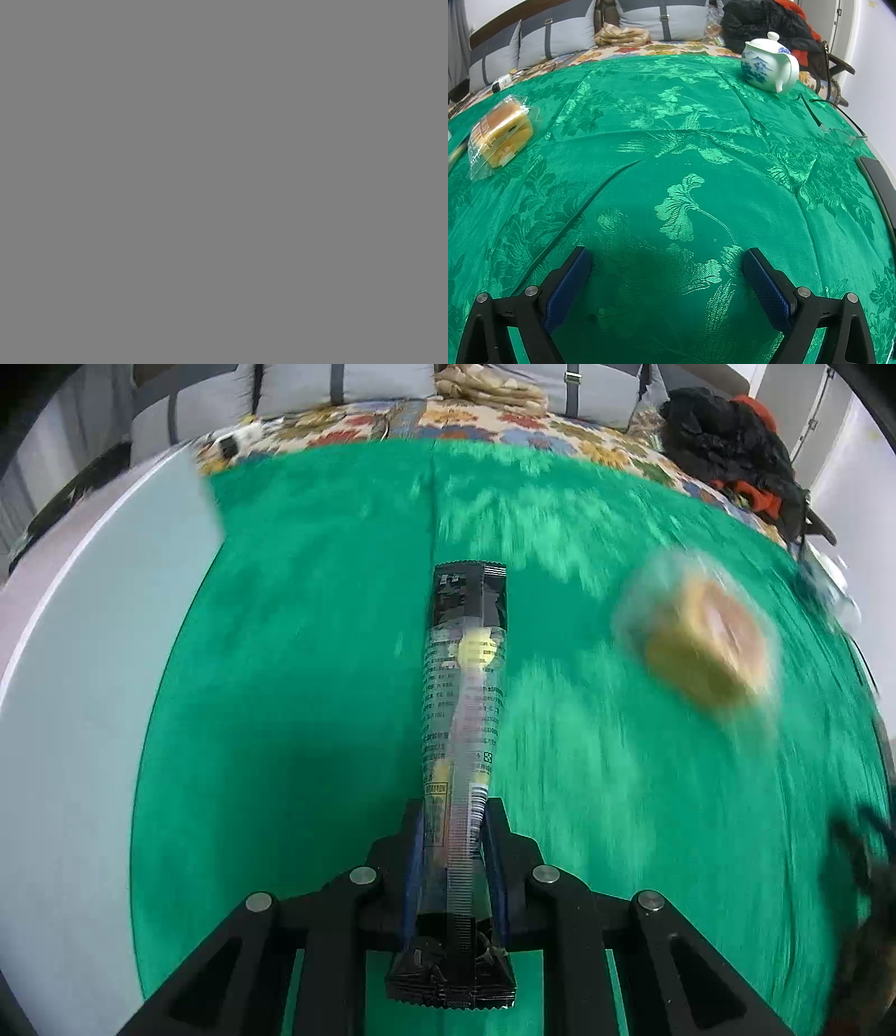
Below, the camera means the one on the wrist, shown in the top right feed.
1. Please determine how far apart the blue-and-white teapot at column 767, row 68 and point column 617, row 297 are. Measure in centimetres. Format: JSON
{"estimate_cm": 33.4}
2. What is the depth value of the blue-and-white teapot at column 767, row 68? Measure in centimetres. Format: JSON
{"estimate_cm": 24.2}
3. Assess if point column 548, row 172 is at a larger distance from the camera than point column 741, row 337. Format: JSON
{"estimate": true}
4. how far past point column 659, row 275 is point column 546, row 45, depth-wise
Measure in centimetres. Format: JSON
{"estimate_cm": 67.5}
